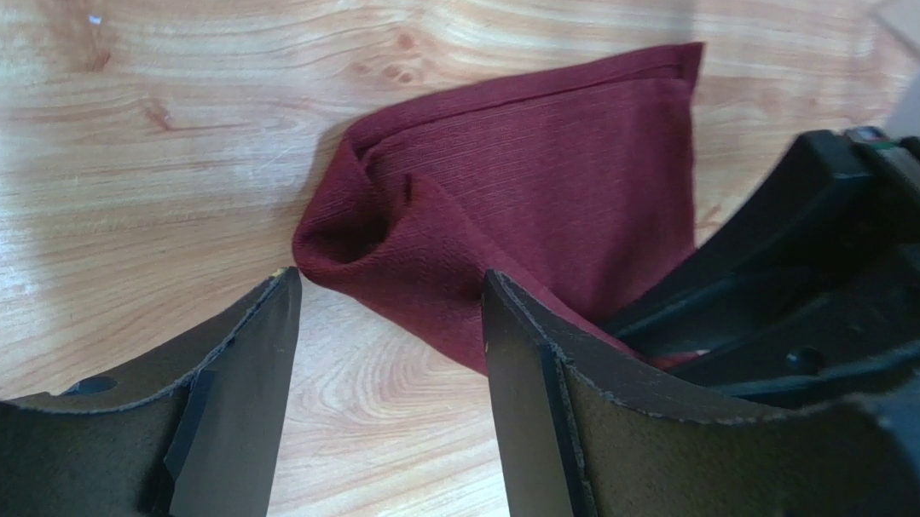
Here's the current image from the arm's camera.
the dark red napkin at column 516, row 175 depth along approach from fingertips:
2.4 inches
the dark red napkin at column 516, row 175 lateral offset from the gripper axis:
1.8 inches to the right
